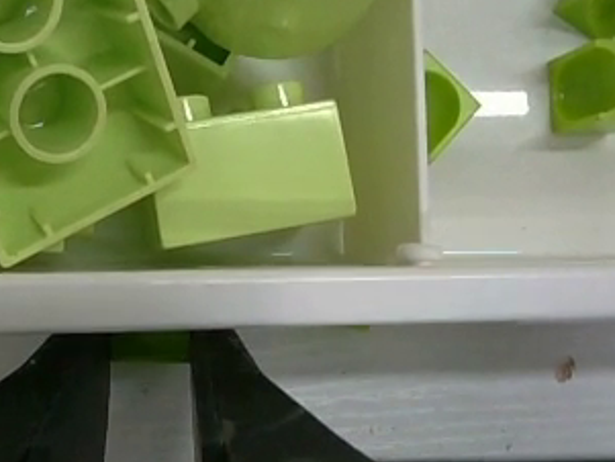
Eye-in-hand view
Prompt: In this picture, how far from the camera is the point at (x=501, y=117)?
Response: 17.4 centimeters.

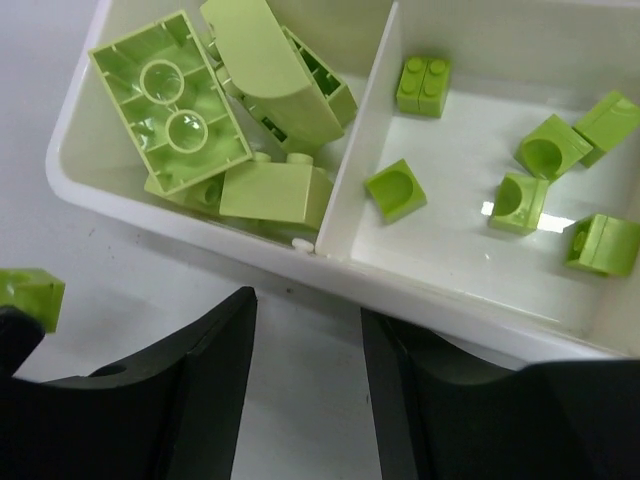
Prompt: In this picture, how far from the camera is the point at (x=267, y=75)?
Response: 10.7 centimeters.

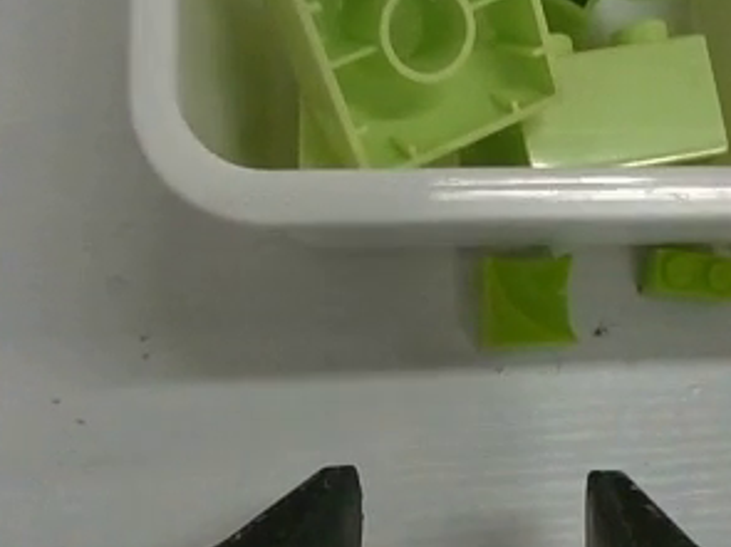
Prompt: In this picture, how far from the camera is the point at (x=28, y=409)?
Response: 17.5 centimeters.

